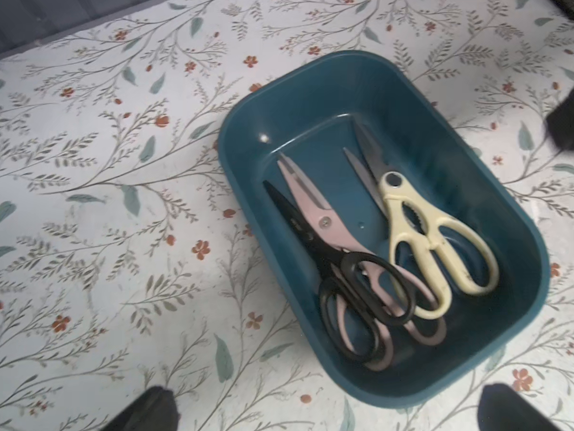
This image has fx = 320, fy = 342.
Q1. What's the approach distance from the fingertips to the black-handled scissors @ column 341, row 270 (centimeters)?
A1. The approach-axis offset between the TCP and the black-handled scissors @ column 341, row 270 is 14.4 centimeters.

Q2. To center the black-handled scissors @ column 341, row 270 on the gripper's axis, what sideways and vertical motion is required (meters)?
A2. In the gripper frame, pointing the fingers straight at the black-handled scissors @ column 341, row 270 calls for a shift of 0.014 meters to the right and 0.059 meters down.

